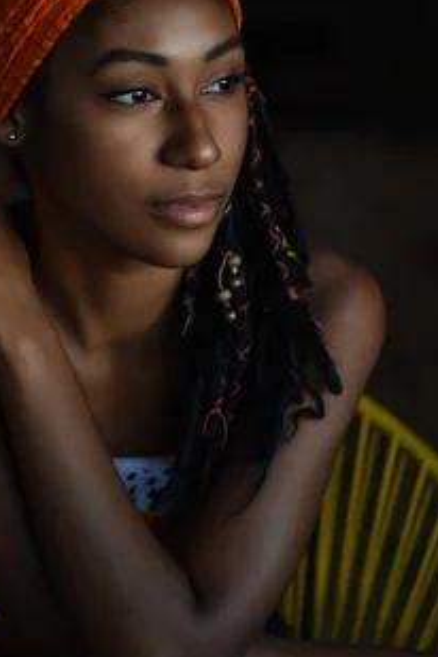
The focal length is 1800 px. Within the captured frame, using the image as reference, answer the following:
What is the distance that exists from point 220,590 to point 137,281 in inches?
10.4

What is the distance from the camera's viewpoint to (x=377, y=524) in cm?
171

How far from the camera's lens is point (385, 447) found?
67.7 inches

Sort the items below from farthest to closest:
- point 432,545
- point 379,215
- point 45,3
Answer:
point 379,215, point 432,545, point 45,3

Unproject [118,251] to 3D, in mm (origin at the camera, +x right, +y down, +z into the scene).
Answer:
(-80, -60, 1417)

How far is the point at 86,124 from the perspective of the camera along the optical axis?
1324mm

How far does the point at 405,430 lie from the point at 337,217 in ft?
8.95

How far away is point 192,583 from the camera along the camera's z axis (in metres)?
1.39

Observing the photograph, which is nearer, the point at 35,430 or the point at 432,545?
the point at 35,430

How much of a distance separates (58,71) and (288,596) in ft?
2.07

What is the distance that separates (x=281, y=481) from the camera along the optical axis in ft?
4.64

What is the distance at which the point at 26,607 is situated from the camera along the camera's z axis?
1.42 meters

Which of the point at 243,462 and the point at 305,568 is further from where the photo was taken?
the point at 305,568

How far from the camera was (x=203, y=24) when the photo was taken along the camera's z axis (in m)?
1.32

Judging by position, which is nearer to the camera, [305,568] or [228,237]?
[228,237]

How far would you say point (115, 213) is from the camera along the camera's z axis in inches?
52.9

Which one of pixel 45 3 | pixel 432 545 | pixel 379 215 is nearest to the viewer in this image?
pixel 45 3

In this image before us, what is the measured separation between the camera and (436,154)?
5.04 metres

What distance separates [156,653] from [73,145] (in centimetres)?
38

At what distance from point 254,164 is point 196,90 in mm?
148

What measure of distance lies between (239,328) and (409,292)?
2.50m

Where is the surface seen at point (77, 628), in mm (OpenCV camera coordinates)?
(-106, 224, 1360)

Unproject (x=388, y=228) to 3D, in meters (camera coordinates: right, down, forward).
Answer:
(0.41, -0.24, 4.36)
